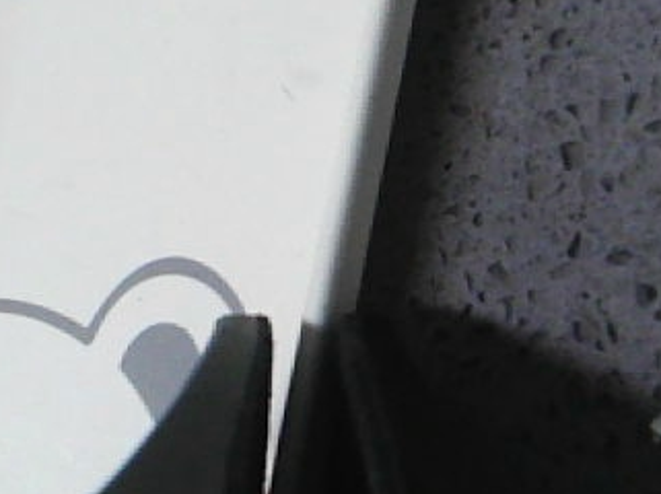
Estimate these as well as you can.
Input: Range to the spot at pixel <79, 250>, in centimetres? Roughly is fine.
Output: About 16 centimetres from the camera.
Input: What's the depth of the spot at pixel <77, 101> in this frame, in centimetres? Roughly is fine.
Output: Roughly 17 centimetres.
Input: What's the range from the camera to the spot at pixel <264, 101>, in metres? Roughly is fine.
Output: I'd estimate 0.11 metres.
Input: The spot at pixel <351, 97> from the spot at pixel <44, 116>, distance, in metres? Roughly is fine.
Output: It comes to 0.09 metres.
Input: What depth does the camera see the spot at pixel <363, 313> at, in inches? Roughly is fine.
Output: Estimated at 4 inches.
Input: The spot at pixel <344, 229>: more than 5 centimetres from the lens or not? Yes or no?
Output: Yes.
